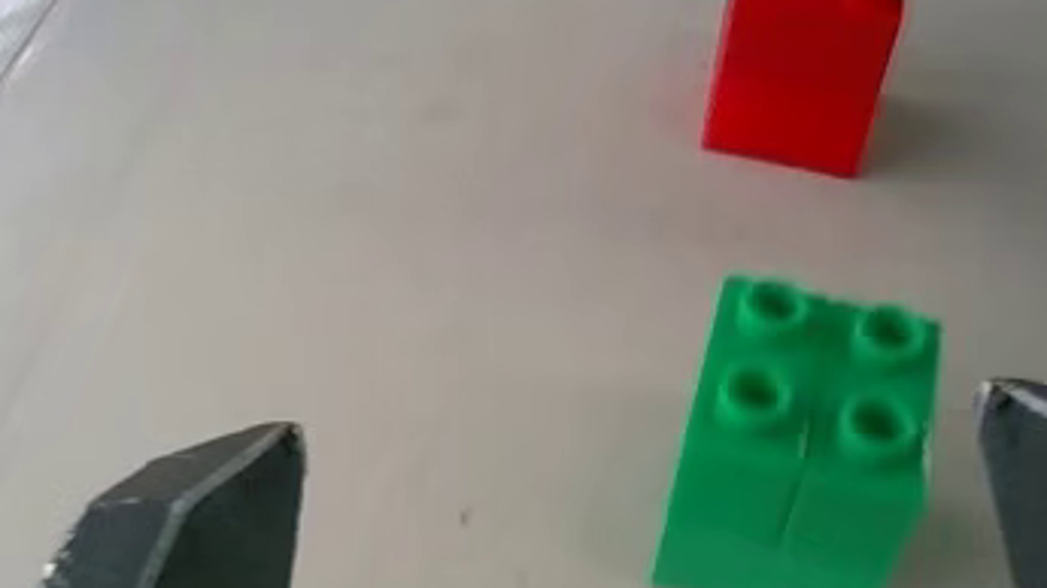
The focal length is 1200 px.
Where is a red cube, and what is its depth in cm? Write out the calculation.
Location: (811, 37)
Endpoints: (727, 16), (890, 52)
Apparent size = sqrt((890 - 727)^2 + (52 - 16)^2) = 167 px
Real size ≈ 3.0 cm
Depth = focal length * real size / apparent size = 1200 * 3.0 / 167 = 21.6 cm
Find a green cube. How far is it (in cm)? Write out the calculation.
Location: (805, 450)
Endpoints: (683, 427), (926, 483)
Apparent size = sqrt((926 - 683)^2 + (483 - 427)^2) = 249 px
Real size ≈ 3.1 cm
Depth = focal length * real size / apparent size = 1200 * 3.1 / 249 = 14.9 cm
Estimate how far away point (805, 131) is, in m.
0.232
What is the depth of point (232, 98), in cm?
25.4
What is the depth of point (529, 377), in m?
0.206
